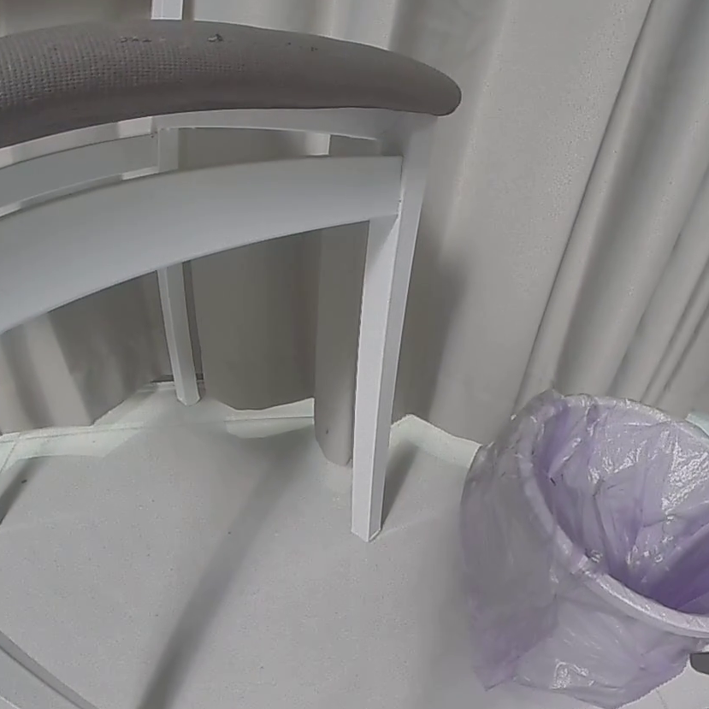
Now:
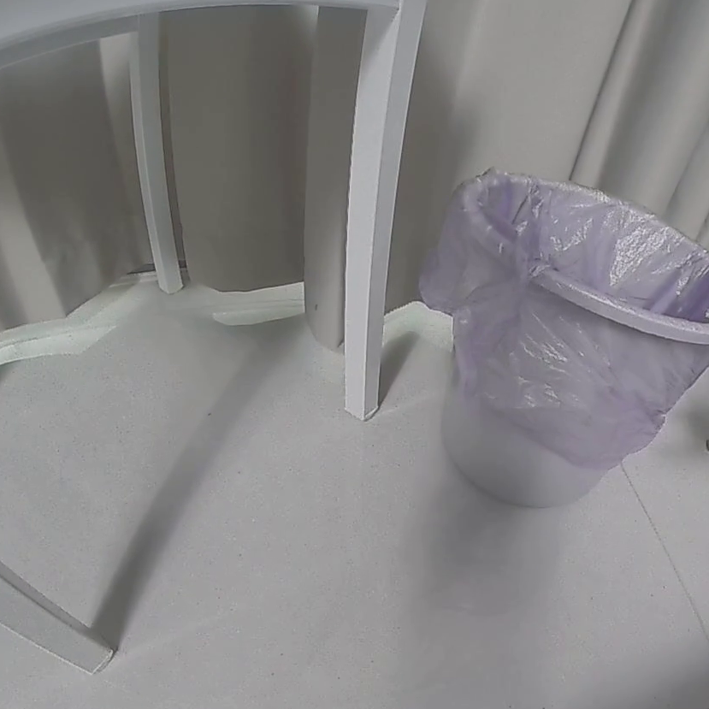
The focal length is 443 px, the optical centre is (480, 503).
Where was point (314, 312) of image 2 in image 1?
[324, 435]
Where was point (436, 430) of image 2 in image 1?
[432, 548]
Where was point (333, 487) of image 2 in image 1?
[342, 604]
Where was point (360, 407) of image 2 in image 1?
[365, 530]
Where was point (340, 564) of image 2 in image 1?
[350, 675]
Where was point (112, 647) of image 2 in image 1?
out of view
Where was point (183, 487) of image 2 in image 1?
[208, 601]
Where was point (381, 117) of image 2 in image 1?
[383, 305]
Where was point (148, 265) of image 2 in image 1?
[167, 376]
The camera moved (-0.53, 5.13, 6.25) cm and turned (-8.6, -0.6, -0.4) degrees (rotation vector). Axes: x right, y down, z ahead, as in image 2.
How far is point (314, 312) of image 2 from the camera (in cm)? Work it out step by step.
Match in image 1: (324, 435)
Lens distortion: too large to triangulate
Estimated depth ≈ 45.3 cm
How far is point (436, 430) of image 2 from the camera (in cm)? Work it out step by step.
Match in image 1: (432, 548)
Lens distortion: small
With the camera's turn undone = (432, 548) rotated by (8.6, 0.6, 0.4) degrees = (437, 481)
Disparity in y = 481 − 430 = 51 px
Pixels from centre = 481 − 503 = -22 px
Depth = (focal length × move down − pixels from centre × move ahead) / disparity = (443 × 5.13 − (-22) × 6.25) / 51 = (2272.59 − (-137.5)) / 51 = 2410.09 / 51 = 47.3 cm
